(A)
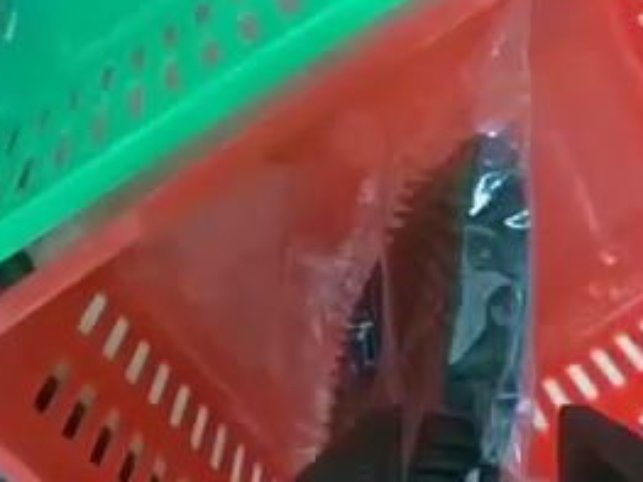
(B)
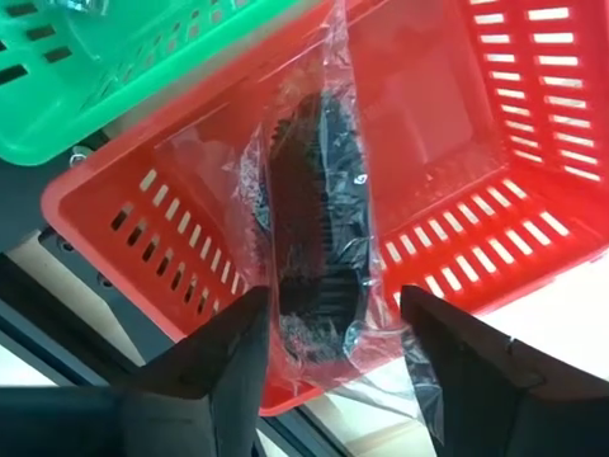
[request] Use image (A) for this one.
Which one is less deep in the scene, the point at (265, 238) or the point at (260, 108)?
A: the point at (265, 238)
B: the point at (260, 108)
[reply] B
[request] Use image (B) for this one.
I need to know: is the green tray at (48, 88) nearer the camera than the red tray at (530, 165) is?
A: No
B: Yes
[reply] B
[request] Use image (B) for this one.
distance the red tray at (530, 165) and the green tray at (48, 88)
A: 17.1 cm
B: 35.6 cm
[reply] A
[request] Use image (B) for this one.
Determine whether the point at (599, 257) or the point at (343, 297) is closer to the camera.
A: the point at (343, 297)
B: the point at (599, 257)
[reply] A
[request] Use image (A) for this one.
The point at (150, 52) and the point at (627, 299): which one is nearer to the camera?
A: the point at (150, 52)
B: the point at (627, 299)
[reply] A
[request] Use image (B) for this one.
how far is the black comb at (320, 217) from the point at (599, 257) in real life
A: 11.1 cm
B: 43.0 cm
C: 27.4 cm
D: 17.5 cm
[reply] A
